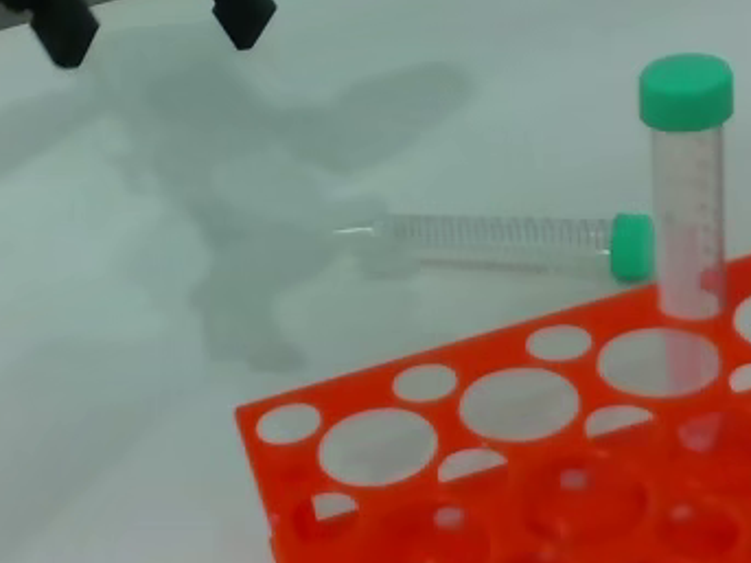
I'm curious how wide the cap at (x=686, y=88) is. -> approximately 2.0 cm
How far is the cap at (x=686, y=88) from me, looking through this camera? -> approximately 30.8 cm
